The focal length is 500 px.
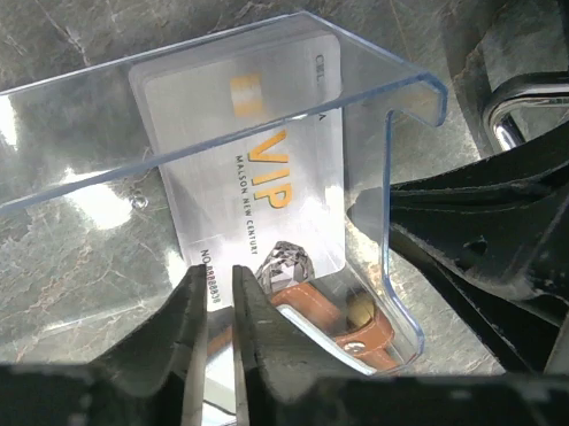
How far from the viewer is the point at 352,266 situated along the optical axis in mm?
194

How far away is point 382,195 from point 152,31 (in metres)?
0.082

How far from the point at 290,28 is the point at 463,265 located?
7.9 centimetres

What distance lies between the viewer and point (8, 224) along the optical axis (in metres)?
0.150

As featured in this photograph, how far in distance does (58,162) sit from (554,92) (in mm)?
156

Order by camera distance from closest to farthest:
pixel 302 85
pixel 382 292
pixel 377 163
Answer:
1. pixel 302 85
2. pixel 377 163
3. pixel 382 292

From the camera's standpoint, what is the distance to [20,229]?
0.500ft

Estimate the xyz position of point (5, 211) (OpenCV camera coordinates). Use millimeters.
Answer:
(-88, 0, 147)

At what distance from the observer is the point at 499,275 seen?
0.095 metres

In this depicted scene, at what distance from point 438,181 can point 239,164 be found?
0.185 ft

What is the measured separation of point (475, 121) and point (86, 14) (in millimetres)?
143

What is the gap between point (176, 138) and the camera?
142mm

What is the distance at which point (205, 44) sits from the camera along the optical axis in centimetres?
14.0

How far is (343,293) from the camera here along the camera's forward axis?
214 mm

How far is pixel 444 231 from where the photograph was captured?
0.419 ft

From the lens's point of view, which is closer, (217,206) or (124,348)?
(124,348)

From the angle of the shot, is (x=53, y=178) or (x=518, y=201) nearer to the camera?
(x=518, y=201)

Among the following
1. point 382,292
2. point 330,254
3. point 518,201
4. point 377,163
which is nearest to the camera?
point 518,201

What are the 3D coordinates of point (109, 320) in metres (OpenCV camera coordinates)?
(-0.068, 0.042, 0.187)

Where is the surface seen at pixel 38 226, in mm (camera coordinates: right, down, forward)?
(-80, 4, 154)

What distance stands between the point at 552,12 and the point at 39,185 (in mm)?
180

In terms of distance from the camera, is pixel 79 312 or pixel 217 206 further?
pixel 79 312

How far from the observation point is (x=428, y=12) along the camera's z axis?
0.536 ft
